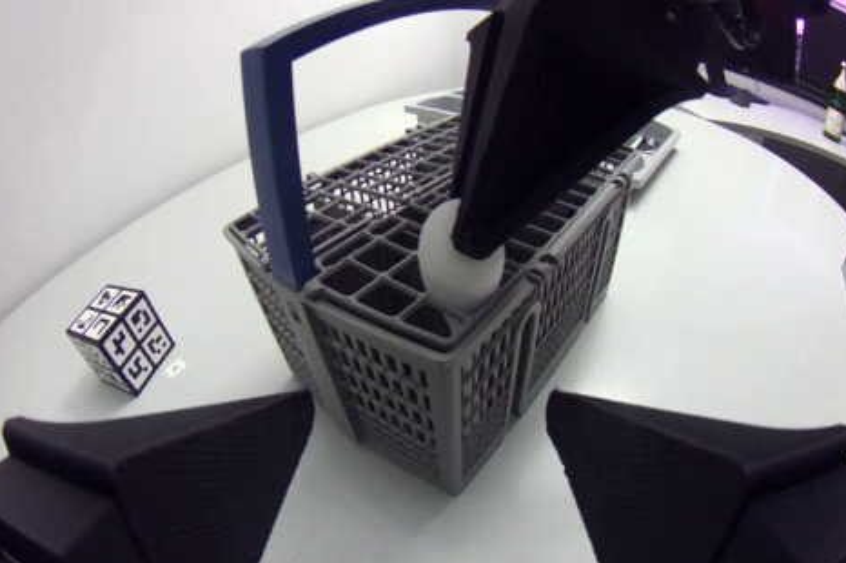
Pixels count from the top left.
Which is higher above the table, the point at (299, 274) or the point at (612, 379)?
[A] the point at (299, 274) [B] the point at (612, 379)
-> [A]
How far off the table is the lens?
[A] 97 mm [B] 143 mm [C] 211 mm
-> [C]
